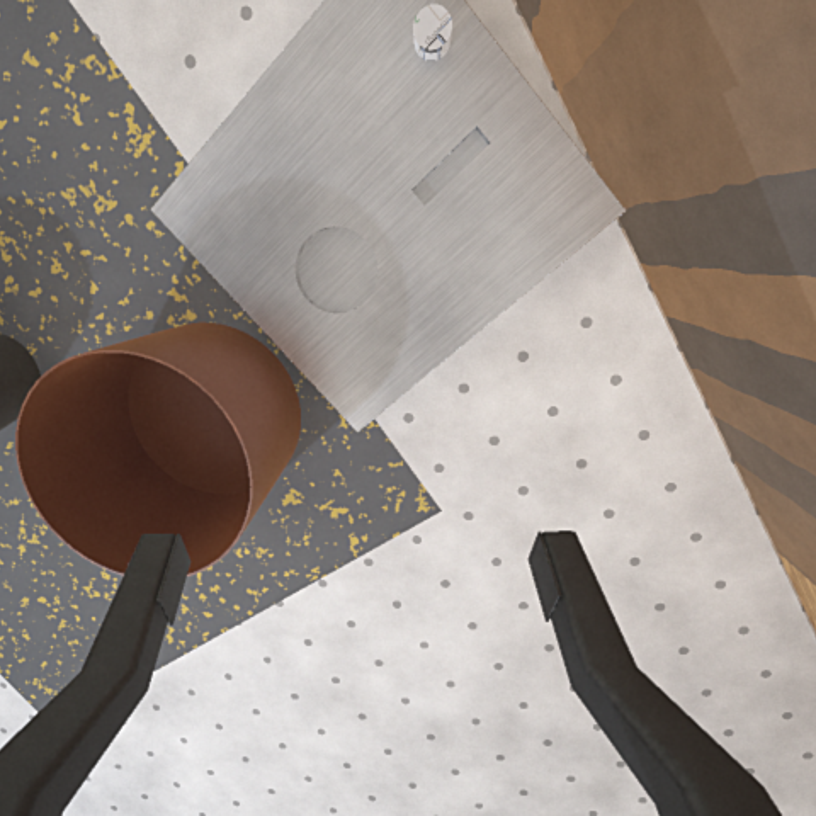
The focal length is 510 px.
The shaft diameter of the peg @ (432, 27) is 2 cm.
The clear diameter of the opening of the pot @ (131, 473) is 12 cm.
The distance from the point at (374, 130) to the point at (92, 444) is 25 cm.
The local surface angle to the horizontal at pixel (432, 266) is 0 deg.
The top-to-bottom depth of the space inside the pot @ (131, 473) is 10 cm.
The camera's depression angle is 72 deg.
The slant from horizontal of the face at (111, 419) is 89 deg.
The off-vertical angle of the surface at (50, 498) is 0 deg.
